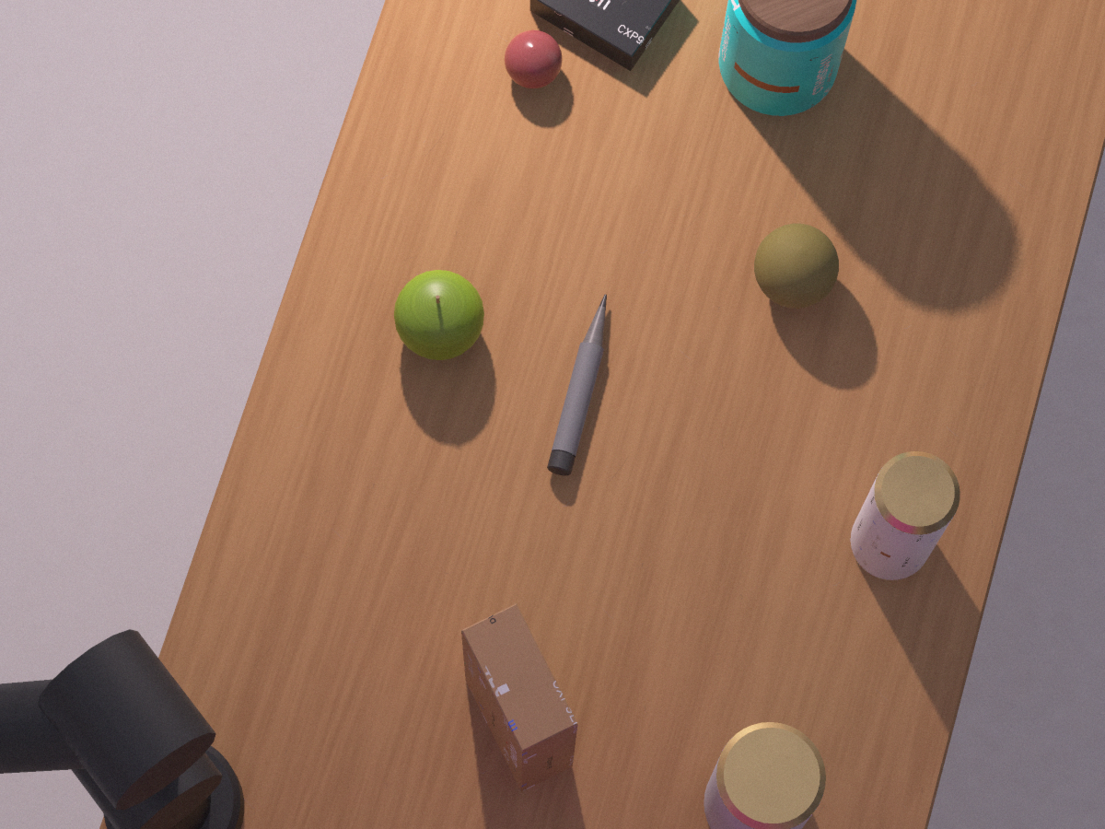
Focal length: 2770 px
- How far into the scene is the ball @ (533,59), counting from the camera?
[a] 0.90m
[b] 3.96m
[c] 0.43m
[d] 1.88m
- [d]
- How far into the scene is the marker @ (578,396), counting from the camera?
[a] 1.14m
[b] 1.84m
- [b]
- How far into the scene is the can @ (904,515), counting from the camera?
[a] 3.41m
[b] 0.42m
[c] 0.85m
[d] 1.70m
- [d]
- How far into the scene is point (798,90), counting from the camera?
[a] 1.87m
[b] 1.12m
[c] 0.67m
- [a]
